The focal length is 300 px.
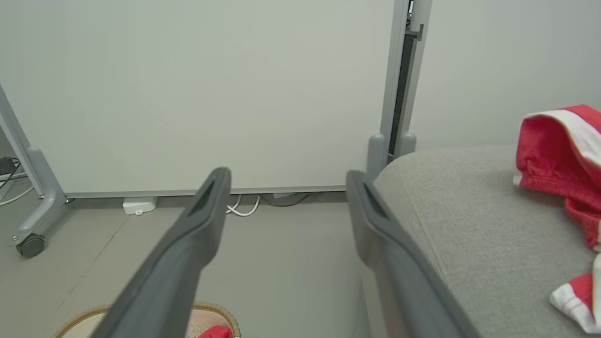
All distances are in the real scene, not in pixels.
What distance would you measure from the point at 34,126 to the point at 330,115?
78.3 centimetres

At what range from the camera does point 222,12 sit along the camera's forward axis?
0.594m

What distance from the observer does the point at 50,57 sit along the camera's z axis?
2.079 ft

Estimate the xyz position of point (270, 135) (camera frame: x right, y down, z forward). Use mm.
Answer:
(-79, -86, 753)

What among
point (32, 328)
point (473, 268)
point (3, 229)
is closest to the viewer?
point (473, 268)

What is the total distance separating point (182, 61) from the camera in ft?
2.126

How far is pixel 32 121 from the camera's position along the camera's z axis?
721 mm

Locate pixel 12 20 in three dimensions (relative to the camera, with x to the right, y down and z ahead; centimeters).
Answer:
(-63.9, -33.1, 58.7)

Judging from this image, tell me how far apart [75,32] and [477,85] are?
36.33 inches

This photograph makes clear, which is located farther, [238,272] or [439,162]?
[238,272]

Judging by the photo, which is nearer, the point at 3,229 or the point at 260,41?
the point at 260,41

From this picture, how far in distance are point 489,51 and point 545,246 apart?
529 millimetres

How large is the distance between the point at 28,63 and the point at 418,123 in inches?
37.70

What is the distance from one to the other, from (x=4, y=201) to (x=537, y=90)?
1647 millimetres

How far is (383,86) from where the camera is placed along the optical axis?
0.687 m

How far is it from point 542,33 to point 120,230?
45.64 inches

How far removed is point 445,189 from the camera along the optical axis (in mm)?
374

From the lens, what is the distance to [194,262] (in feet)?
0.253

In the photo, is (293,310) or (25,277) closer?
(293,310)

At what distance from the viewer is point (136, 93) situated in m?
0.685

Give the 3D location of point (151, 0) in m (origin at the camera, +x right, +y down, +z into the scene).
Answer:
(-0.310, -0.351, 0.579)

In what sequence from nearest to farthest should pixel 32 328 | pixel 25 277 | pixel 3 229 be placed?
pixel 32 328 < pixel 25 277 < pixel 3 229

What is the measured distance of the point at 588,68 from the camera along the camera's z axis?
657mm
